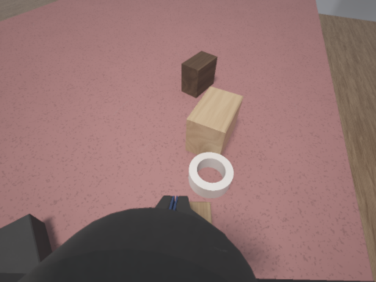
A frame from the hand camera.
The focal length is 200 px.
The direct distance between the point at (311, 148) and the box located at (23, 245) works out to 0.32 metres.
The actual distance between the point at (77, 99) and the block located at (212, 121) is close to 0.23 metres.
The z-distance from the camera to the block located at (212, 121) is 0.21 metres.
The point at (77, 99) is farther from the camera than the box located at (23, 245) by 0.16 metres.
In the real scene, the point at (313, 25) and the point at (47, 131) are separated by 0.70 metres, point to point.
The z-distance from the camera to the point at (155, 23) is 0.54 metres.
